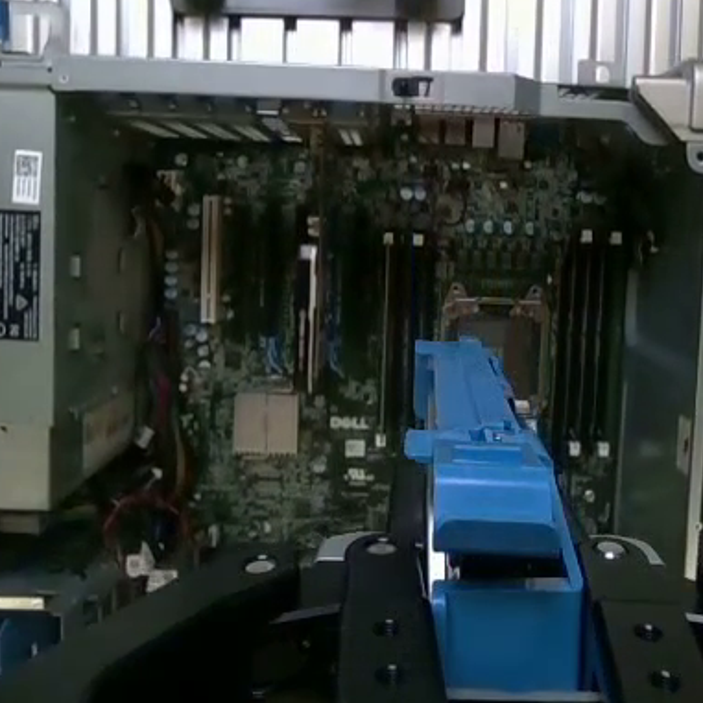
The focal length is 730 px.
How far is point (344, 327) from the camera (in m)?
0.514
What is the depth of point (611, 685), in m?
0.089
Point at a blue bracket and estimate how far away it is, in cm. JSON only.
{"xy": [499, 512], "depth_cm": 11.5}
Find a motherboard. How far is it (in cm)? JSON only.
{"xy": [323, 250], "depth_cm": 45.0}
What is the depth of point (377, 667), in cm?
8.5
